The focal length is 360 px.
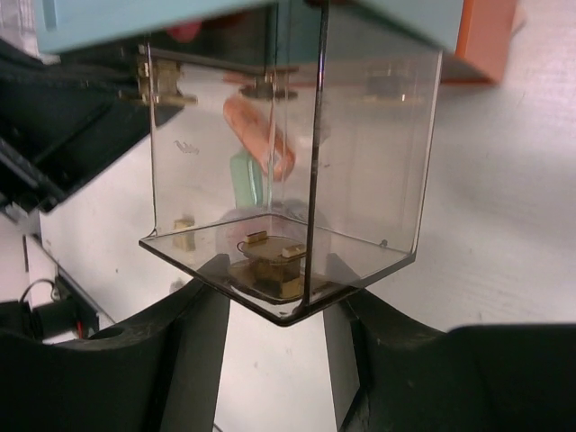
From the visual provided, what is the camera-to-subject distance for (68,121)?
18.4 centimetres

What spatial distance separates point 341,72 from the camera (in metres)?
0.078

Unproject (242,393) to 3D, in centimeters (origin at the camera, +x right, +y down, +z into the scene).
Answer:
(-4.7, 17.5, 35.4)

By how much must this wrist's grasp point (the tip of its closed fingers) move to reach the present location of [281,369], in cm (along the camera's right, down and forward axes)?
(-0.2, 11.3, 16.2)

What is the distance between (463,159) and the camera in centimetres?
18.9

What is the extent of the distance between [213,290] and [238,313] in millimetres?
14

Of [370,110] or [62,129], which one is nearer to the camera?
[370,110]

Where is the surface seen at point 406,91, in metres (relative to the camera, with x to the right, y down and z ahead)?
(0.034, -0.037, 0.102)

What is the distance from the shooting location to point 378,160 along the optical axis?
0.099 metres

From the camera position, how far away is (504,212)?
180 mm

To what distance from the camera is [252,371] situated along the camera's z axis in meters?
0.338

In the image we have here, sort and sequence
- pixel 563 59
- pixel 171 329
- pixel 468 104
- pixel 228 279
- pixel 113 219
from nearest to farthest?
pixel 171 329
pixel 228 279
pixel 563 59
pixel 468 104
pixel 113 219

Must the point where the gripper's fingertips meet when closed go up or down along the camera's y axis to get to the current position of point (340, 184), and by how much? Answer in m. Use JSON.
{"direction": "up", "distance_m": 0.028}

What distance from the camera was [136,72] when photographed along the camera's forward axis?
17.5 centimetres

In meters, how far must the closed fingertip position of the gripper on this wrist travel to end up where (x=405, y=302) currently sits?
0.113

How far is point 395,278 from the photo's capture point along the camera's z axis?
22.5 centimetres

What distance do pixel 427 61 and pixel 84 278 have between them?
2.158 feet

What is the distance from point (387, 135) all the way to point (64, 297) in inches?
29.03

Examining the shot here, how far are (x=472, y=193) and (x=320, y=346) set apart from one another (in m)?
0.145

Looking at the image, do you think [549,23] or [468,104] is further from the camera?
[468,104]

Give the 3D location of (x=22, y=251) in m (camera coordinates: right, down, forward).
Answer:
(-0.632, 0.078, 0.833)

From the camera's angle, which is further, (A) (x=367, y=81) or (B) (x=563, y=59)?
(B) (x=563, y=59)

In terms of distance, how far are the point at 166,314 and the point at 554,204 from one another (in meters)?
0.176

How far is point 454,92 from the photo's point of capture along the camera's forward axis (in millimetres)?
186

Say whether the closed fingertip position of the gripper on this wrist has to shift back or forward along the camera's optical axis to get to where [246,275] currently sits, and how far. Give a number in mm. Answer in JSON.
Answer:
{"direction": "back", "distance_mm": 31}

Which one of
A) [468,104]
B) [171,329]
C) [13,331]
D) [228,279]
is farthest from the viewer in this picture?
[13,331]

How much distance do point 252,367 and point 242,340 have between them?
0.088ft
